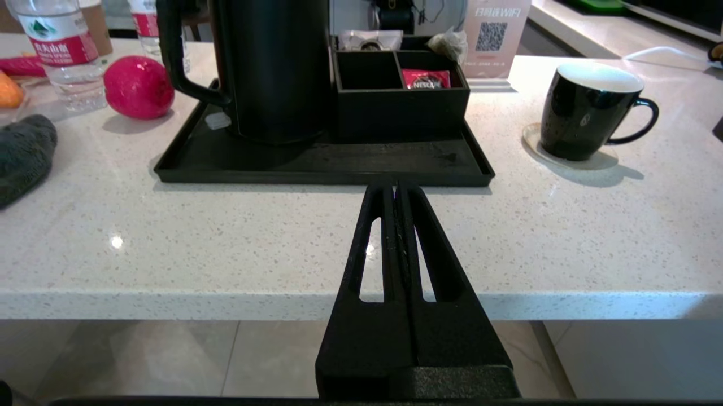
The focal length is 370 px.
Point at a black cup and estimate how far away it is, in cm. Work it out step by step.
Position in the image: (587, 107)
Edge pixels: (587, 158), (613, 67)
Apparent size = sqrt((613 - 587)^2 + (158 - 67)^2) = 95 px
Real size ≈ 10.8 cm
Depth = focal length * real size / apparent size = 370 * 10.8 / 95 = 42.1 cm
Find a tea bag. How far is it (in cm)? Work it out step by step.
Position in the image: (449, 42)
Edge pixels: (437, 34), (467, 51)
Apparent size = sqrt((467 - 437)^2 + (51 - 34)^2) = 34 px
Real size ≈ 4.6 cm
Depth = focal length * real size / apparent size = 370 * 4.6 / 34 = 50.1 cm
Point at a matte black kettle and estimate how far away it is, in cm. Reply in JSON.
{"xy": [271, 62], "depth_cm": 38.7}
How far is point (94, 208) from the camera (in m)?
0.354
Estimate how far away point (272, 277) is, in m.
0.304
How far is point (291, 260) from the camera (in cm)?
31.9
